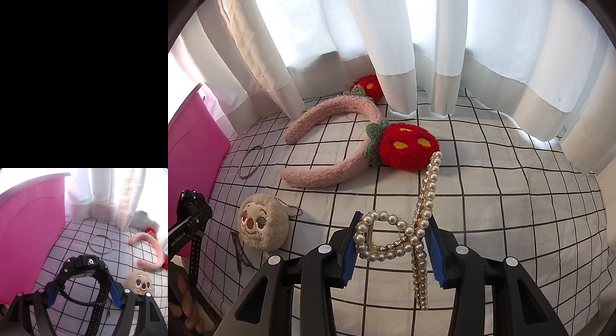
measured distance the black watch at pixel (86, 270) to the pink bin at pixel (19, 240) (mm) = 106
the black watch at pixel (86, 270) distance to camera (mm) = 84
the pink bin at pixel (19, 240) z-depth (mm) = 90
measured depth of the surface at (103, 315) (mm) = 125
